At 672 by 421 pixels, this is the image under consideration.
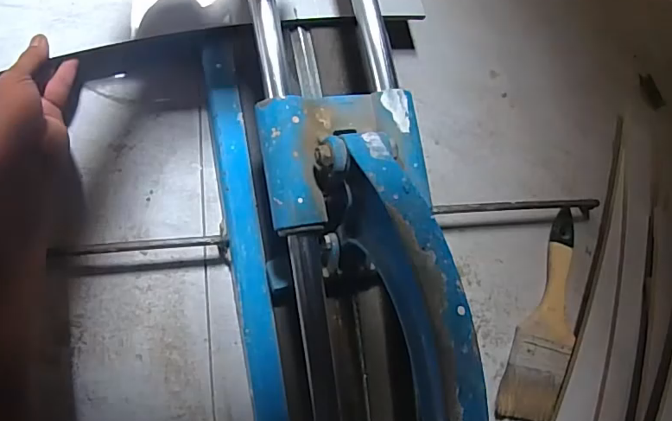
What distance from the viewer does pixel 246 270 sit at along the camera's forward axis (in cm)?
40.8

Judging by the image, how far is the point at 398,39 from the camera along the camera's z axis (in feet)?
1.64

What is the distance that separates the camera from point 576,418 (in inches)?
18.77

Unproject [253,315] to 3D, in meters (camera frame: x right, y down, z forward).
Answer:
(-0.064, 0.081, 0.403)

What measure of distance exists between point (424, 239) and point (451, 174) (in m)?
0.24

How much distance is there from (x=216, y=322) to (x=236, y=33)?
0.793 ft

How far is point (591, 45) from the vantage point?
58.9 cm

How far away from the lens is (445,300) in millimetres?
252

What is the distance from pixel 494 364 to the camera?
1.590ft

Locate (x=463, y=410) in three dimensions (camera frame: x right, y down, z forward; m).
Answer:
(0.063, 0.092, 0.236)

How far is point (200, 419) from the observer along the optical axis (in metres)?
0.41

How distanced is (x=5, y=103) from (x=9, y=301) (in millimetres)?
147

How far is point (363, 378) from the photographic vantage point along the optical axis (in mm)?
419

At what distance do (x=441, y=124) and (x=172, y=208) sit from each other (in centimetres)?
25.8

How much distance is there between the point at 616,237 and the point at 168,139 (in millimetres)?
455

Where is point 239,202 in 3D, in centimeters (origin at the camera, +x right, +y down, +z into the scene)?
(-7.4, -0.7, 40.8)

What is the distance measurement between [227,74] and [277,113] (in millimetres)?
100

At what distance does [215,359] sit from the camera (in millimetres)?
415
